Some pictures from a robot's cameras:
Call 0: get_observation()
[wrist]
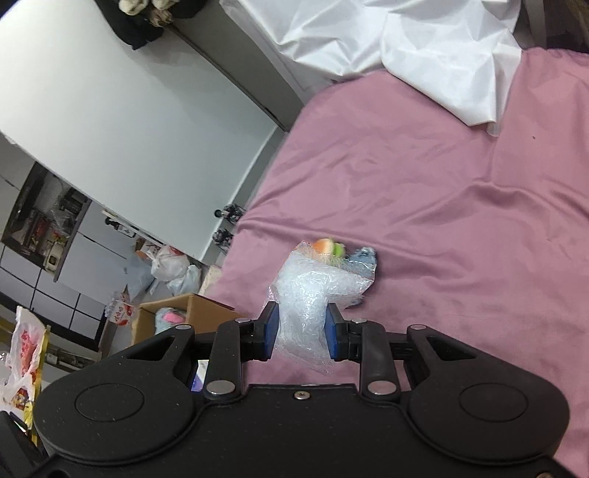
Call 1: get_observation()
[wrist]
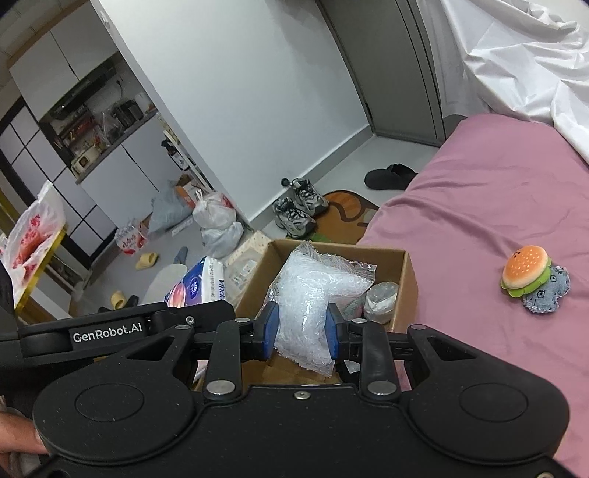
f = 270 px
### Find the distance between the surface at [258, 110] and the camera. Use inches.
about 42.0 inches

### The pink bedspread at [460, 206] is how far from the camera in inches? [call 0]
about 8.3 inches

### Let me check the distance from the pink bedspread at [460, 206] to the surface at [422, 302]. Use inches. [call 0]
about 3.6 inches

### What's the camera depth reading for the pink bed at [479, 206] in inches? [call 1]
about 12.0 inches

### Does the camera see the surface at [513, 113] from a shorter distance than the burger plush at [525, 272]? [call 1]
no

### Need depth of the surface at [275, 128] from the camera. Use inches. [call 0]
about 58.0 inches

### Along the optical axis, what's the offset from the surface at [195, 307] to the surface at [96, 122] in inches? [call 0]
about 22.2 inches

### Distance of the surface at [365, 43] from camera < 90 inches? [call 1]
yes

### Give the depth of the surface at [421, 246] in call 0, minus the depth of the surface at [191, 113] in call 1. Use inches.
-27.4 inches

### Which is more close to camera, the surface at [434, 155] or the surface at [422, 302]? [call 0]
the surface at [422, 302]

